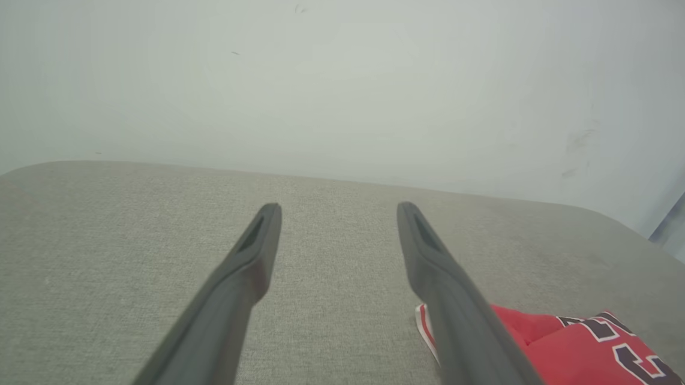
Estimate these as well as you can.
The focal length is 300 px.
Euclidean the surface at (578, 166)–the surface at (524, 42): 15.5 inches
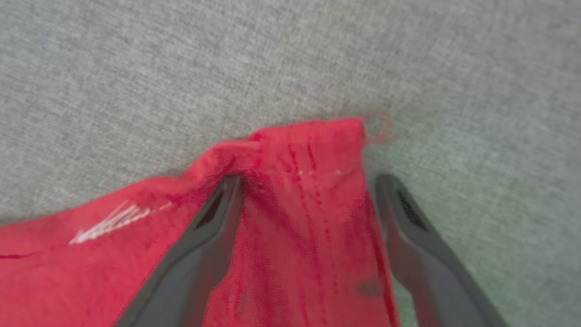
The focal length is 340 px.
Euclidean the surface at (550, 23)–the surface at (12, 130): 6.0 inches
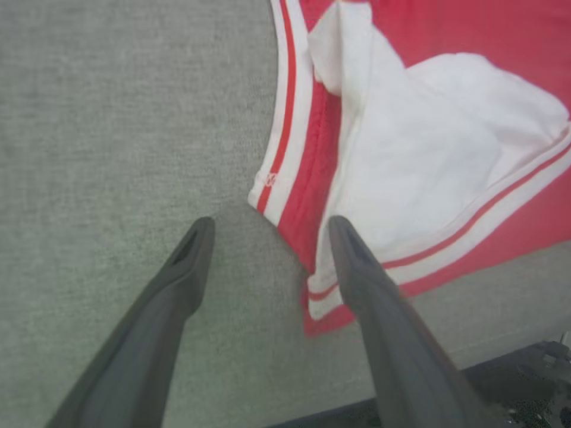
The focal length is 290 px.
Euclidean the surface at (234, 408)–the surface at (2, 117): 5.9 inches
